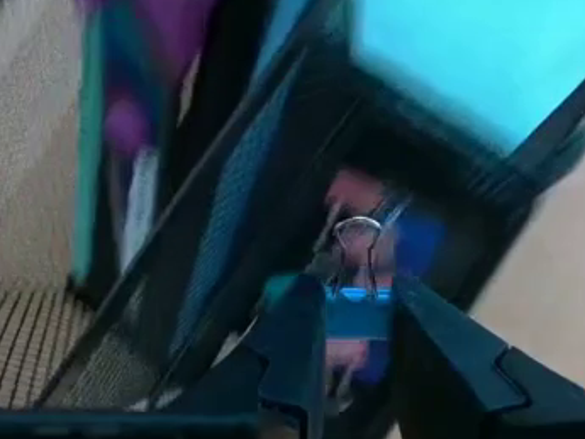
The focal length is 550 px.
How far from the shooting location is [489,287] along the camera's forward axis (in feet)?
0.579

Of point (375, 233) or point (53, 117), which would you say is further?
point (53, 117)

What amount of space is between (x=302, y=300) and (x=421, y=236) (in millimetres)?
87

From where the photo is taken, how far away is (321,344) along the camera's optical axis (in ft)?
0.265

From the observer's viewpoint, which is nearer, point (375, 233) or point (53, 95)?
point (375, 233)

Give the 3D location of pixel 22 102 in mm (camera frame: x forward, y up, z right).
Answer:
(205, 44, -102)

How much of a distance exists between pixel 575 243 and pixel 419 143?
0.060 m

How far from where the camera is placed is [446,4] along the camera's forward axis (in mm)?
180

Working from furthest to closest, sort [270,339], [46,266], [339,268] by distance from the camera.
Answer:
[46,266] → [339,268] → [270,339]

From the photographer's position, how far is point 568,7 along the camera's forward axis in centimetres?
17.6

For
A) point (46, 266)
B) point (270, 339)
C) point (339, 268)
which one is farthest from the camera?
point (46, 266)

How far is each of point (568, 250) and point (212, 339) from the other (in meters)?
0.115

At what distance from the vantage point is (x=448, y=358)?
0.231 feet

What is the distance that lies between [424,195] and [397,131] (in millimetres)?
22

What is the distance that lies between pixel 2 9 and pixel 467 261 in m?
0.199

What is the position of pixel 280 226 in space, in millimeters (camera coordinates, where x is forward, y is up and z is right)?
(162, -2, -4)

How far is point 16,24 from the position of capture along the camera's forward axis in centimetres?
21.2

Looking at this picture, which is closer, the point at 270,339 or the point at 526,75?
the point at 270,339

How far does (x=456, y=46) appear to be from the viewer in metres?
0.178

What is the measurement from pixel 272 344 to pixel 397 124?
0.379ft

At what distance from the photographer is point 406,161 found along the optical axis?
172 millimetres

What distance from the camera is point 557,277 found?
0.175 meters

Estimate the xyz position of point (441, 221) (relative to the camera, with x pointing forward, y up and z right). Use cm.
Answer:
(17.0, 0.0, 4.6)
